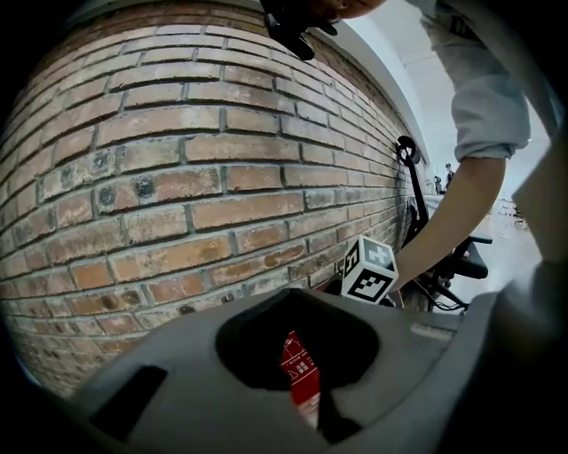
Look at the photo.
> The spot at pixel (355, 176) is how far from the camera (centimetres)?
Roughly 42.4 cm from the viewpoint.
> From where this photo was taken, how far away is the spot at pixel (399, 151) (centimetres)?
It's roughly 68.4 cm from the lens.
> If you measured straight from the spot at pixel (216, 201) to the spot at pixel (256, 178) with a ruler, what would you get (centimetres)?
roughly 8.7 cm
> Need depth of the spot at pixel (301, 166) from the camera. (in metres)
0.299 m or so.
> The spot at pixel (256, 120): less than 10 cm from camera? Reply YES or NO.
NO
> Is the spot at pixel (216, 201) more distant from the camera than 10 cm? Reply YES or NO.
YES
